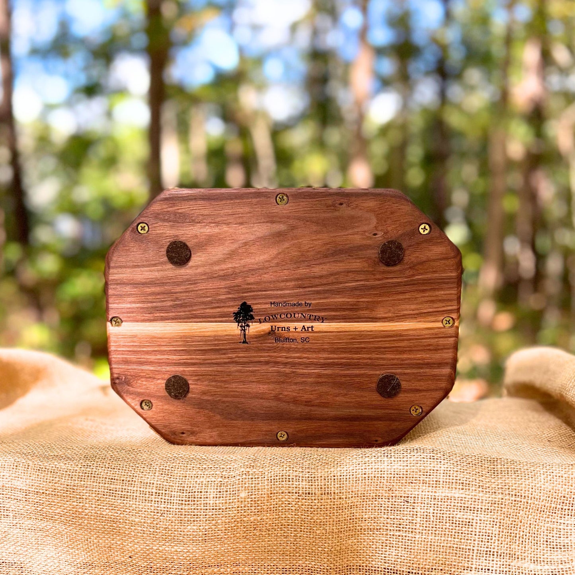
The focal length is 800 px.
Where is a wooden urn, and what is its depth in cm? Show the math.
Pixel: (284, 317)
Edges: (108, 317), (457, 317)
Span in the image = 457 - 108 = 349 px
True span ~ 21.5 cm
Depth = focal length * true span / span in the image = 800 * 21.5 / 349 = 49.3 cm
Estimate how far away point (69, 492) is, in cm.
47.7
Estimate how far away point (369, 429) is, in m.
0.501
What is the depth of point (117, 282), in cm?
49.7
